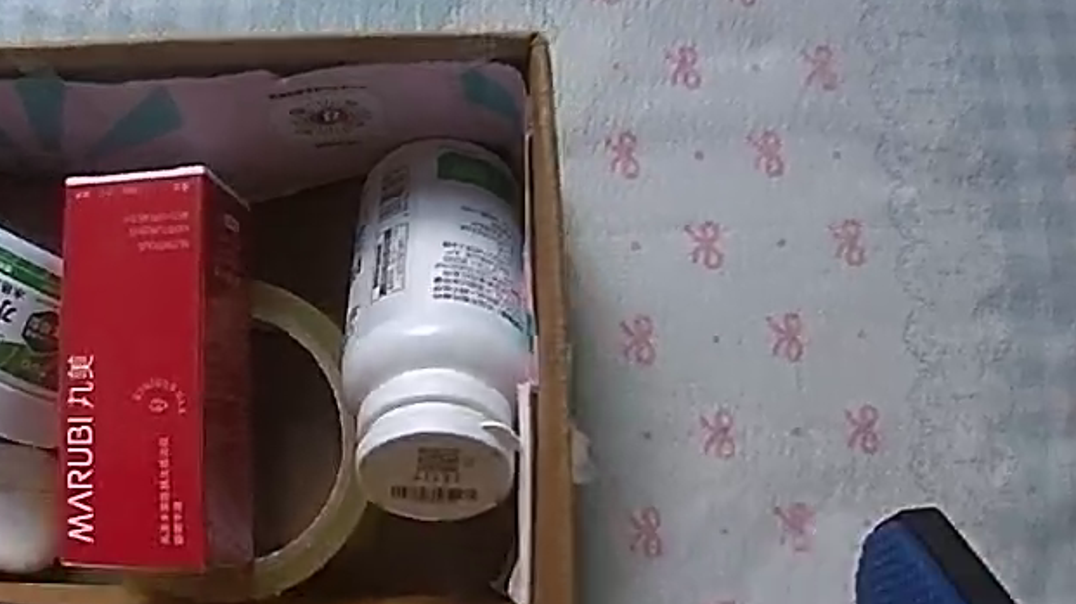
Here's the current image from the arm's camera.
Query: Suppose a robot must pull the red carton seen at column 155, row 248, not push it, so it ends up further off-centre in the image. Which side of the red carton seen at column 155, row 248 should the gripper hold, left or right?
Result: Left
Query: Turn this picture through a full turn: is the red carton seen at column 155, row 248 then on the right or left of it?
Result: Left
